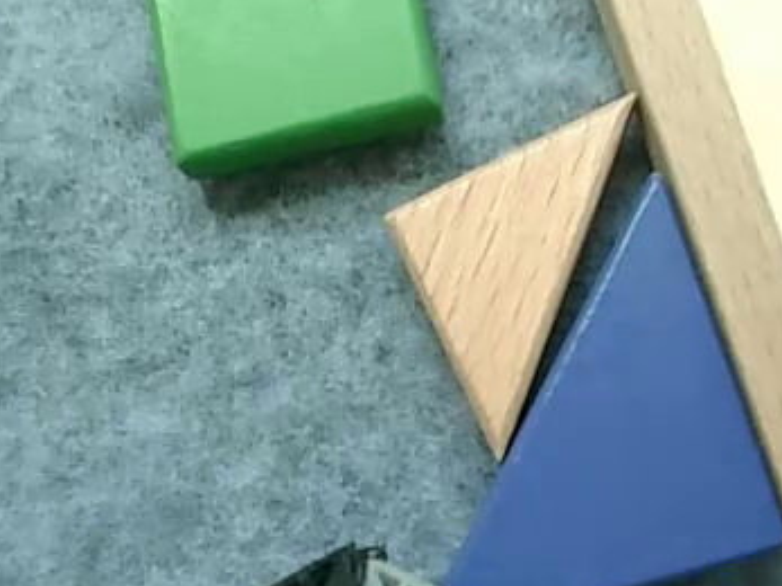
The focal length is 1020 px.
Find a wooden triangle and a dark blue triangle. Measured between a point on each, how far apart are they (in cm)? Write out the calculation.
Wooden triangle: pixel (514, 260), depth ~ 12.4 cm
Dark blue triangle: pixel (634, 454), depth ~ 12.0 cm
Gap in the image plane ~ 2.7 cm
Depth gap = 12.4 - 12.0 = 0.4 cm
Total distance = sqrt(gap in the image plane**2 + depth gap**2) = sqrt(2.7**2 + 0.4**2) = 2.7 cm
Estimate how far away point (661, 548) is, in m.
0.119
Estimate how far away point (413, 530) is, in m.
0.132
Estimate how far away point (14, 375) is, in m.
0.139
